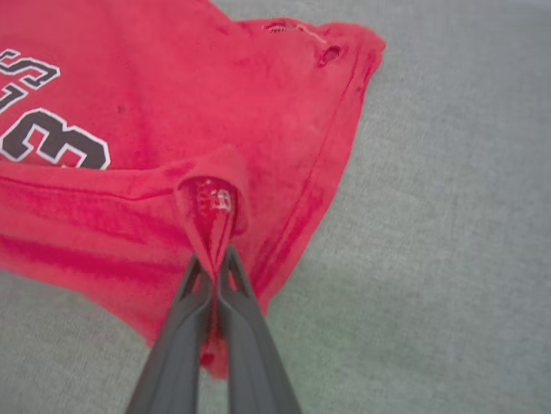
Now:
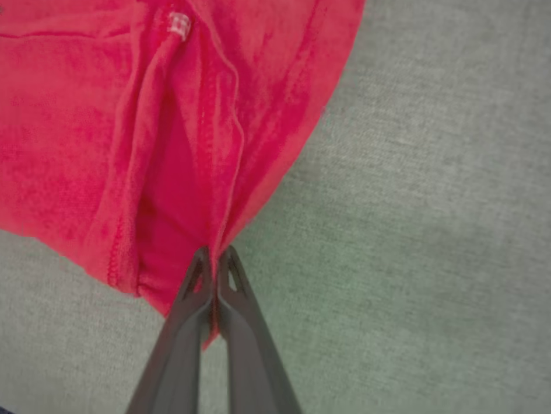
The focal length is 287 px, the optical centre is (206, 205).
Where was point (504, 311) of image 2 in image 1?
out of view
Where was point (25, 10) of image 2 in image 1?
[114, 145]
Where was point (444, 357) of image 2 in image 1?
out of view
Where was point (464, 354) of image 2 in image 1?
out of view
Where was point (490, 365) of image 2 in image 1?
out of view
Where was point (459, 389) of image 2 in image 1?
out of view
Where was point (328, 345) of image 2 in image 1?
out of view
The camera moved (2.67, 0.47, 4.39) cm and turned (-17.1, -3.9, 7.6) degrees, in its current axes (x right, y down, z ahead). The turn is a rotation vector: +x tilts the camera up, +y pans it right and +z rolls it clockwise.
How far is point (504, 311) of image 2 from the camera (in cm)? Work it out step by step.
Match in image 1: out of view, so can't triangulate
Depth by eye ≈ 10.2 cm
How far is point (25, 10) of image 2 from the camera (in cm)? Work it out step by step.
Match in image 1: (114, 145)
Lens distortion: too large to triangulate
Depth by eye ≈ 12.7 cm
